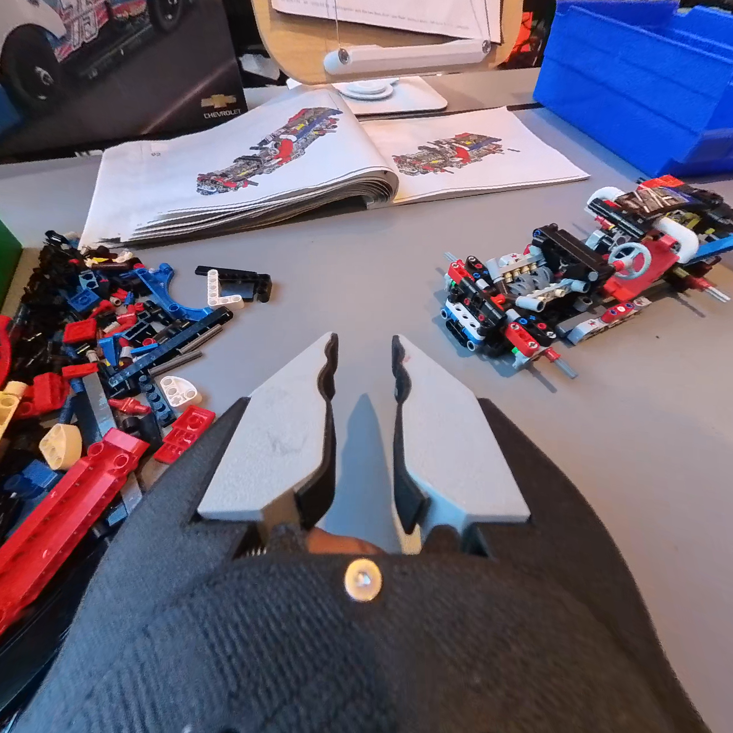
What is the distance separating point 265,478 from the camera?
7.0 cm

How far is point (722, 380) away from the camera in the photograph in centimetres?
21.1

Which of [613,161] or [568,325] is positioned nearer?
[568,325]

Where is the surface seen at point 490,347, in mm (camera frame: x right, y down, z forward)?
(82, -12, 205)

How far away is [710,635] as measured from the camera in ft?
0.445

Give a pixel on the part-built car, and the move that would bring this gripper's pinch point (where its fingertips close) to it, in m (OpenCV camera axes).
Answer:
[587, 285], offset (0.144, -0.038, 0.048)

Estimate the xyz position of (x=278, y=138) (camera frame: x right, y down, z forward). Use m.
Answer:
(-0.093, -0.241, 0.325)

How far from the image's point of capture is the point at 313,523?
0.075 meters

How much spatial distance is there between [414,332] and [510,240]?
15.2cm

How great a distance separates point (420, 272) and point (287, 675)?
0.841ft

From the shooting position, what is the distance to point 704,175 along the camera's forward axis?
37.3cm

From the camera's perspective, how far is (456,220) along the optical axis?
30.3cm

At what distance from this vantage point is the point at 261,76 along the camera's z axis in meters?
1.946

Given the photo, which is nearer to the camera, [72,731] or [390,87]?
[72,731]

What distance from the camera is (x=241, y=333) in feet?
0.710

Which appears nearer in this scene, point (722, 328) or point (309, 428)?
point (309, 428)

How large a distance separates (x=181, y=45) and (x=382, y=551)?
1.710 feet

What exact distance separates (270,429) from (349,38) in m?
0.451
